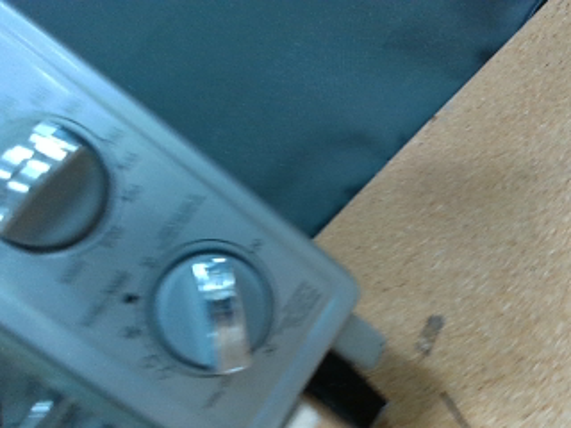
* **the point at <375, 409> depth value:** 261 mm
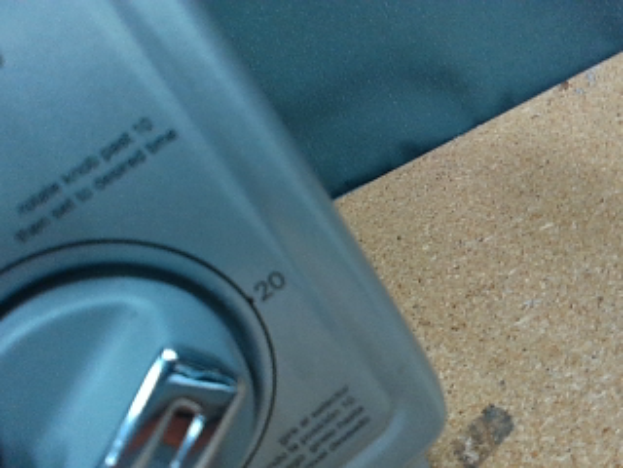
* **the point at <559, 55> depth value:** 333 mm
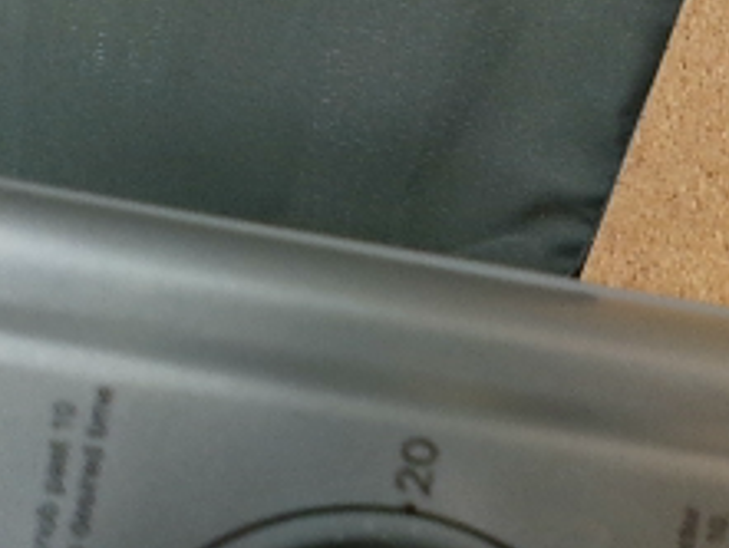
* **the point at <74, 245> depth value:** 72 mm
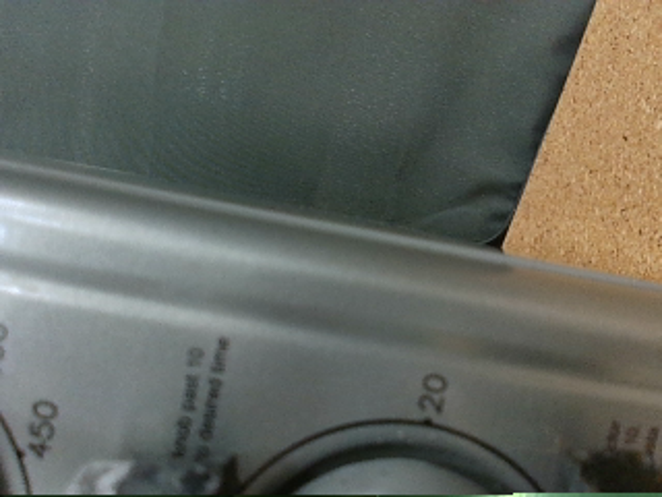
* **the point at <3, 210> depth value:** 68 mm
